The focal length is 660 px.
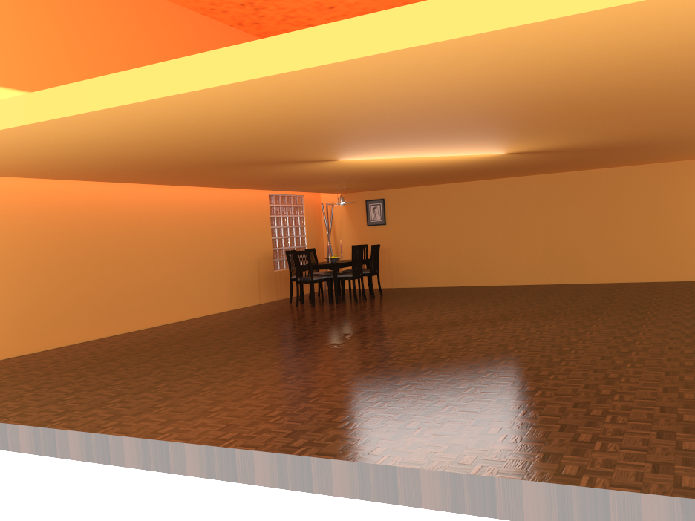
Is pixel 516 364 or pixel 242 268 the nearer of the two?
pixel 516 364

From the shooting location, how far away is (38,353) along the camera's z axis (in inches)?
261

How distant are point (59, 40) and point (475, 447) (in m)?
6.42

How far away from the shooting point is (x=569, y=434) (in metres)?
3.02

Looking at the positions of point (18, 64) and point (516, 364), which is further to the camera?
point (18, 64)

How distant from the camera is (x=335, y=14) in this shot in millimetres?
9585

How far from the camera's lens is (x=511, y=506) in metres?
2.55

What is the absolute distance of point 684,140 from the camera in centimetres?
667

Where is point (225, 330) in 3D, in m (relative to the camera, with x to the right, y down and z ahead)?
(-1.37, 0.79, 7.40)

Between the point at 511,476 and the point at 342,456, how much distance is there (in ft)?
2.49

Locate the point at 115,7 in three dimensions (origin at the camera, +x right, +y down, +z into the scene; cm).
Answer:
(-275, -301, 784)

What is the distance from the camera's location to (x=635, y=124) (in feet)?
17.2

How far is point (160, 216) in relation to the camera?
8.36 m

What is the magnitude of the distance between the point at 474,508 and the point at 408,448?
17.7 inches

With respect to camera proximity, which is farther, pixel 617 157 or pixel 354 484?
pixel 617 157

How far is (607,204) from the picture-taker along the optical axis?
9.76 meters

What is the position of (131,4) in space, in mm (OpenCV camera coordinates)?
(-2636, -3127, 8079)

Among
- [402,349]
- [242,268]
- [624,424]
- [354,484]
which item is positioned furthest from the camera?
[242,268]

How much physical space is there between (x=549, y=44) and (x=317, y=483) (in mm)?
2139

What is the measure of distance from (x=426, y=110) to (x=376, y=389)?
177 centimetres

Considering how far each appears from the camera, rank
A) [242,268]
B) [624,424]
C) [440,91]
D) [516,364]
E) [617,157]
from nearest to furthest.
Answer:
[624,424] → [440,91] → [516,364] → [617,157] → [242,268]

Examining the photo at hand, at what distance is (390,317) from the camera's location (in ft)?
24.9

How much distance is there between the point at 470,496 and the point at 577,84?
88.2 inches
